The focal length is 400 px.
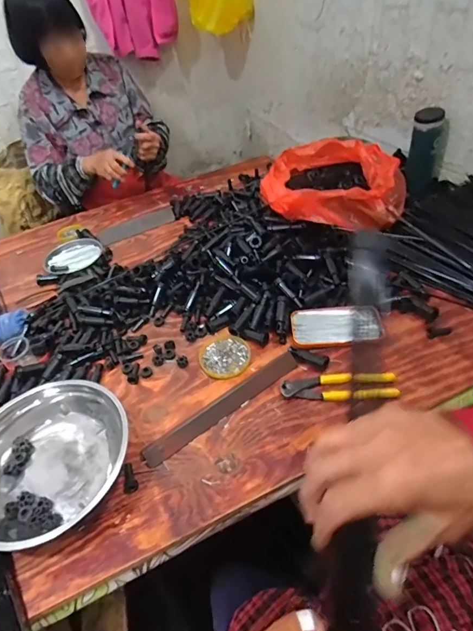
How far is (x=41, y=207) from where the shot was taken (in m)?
1.463

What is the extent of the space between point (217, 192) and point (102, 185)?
1.874 ft

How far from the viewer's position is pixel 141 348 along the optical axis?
27.54 inches

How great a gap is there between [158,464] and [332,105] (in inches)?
46.71

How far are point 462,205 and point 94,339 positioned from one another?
2.590ft

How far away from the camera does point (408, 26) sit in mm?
899

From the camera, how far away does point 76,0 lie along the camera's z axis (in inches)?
56.55

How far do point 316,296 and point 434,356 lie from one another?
20.9 cm

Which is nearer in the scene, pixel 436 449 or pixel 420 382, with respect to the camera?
pixel 436 449

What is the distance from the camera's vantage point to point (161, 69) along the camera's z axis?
5.483 feet

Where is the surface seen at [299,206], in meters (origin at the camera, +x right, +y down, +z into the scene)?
(0.120, -0.209, 0.763)

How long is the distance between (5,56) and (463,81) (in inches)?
61.94

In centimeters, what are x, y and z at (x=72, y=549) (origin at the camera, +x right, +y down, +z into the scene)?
(-19.9, 28.3, 47.6)

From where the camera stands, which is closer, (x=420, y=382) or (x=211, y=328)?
(x=420, y=382)

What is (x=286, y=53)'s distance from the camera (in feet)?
4.389

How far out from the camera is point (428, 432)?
279 mm

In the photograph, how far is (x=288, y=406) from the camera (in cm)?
58.7

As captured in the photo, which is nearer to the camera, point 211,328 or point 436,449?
point 436,449

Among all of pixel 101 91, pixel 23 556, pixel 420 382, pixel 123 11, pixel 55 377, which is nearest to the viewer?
pixel 23 556

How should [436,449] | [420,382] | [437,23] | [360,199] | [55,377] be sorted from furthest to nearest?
[437,23], [360,199], [55,377], [420,382], [436,449]

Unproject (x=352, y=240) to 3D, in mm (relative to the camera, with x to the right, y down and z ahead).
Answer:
(227, -146, 785)

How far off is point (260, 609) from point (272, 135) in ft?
5.305

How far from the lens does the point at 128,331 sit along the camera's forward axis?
73.7 centimetres
